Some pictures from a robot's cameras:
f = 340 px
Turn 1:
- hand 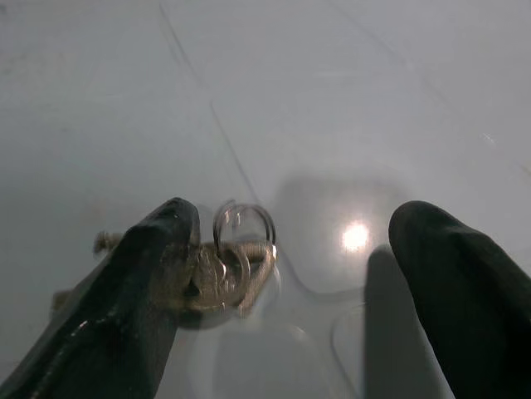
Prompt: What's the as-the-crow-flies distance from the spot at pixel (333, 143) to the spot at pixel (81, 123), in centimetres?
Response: 10.8 centimetres.

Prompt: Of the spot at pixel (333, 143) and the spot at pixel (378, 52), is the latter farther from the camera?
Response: Yes.

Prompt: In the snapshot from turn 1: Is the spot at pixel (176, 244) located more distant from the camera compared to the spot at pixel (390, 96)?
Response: No.

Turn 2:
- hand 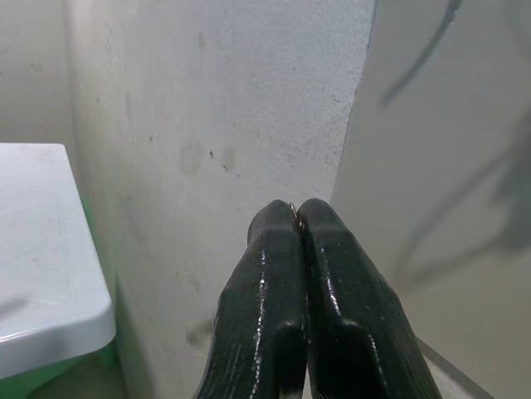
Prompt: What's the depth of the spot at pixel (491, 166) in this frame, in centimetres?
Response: 14.6 centimetres.

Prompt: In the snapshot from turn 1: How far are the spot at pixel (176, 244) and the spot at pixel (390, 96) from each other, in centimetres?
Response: 13.5 centimetres.

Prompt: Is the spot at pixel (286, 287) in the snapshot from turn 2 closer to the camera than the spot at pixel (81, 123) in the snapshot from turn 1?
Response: Yes.

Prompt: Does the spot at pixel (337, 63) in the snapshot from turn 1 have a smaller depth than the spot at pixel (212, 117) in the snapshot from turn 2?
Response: Yes.

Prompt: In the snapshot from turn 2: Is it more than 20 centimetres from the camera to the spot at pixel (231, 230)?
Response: Yes.

